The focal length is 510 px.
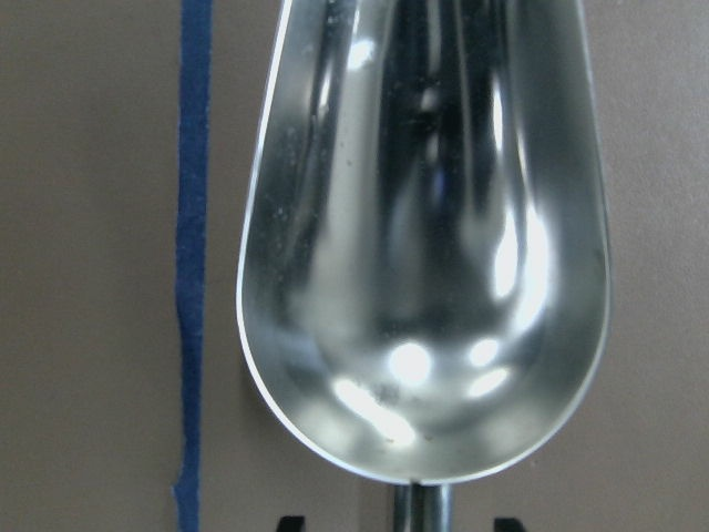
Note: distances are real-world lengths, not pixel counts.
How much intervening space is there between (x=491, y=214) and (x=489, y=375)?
0.159 ft

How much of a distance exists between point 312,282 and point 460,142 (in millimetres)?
62

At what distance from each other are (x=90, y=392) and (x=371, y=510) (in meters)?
0.11

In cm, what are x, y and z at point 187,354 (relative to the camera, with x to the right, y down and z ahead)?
(-5.8, 3.1, 17.6)

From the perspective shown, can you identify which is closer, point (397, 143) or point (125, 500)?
point (397, 143)

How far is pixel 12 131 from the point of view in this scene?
166 mm

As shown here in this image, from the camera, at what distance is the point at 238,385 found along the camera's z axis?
0.18 meters

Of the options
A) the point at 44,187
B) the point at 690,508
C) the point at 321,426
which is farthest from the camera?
the point at 690,508

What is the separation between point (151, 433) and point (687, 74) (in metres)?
0.22

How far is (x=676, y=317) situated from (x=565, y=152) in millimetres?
74

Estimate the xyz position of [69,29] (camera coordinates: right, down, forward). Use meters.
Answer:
(-0.091, -0.075, 0.163)

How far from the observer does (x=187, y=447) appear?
180mm

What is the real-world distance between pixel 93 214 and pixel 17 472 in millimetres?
96

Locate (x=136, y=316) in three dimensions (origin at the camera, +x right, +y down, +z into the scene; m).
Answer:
(-0.074, 0.018, 0.174)

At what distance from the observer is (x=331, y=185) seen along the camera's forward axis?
15.5 centimetres

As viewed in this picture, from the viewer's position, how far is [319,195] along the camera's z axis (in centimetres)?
15.5

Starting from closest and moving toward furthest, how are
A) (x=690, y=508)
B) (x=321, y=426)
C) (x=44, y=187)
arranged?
(x=321, y=426) < (x=44, y=187) < (x=690, y=508)

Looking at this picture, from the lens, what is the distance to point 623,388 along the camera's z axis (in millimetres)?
182

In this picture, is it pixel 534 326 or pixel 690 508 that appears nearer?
pixel 534 326

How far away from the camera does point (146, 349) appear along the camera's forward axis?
0.17m

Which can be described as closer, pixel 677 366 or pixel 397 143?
pixel 397 143

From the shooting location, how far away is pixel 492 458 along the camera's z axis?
0.470ft

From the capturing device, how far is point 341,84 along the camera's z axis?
15.4 cm
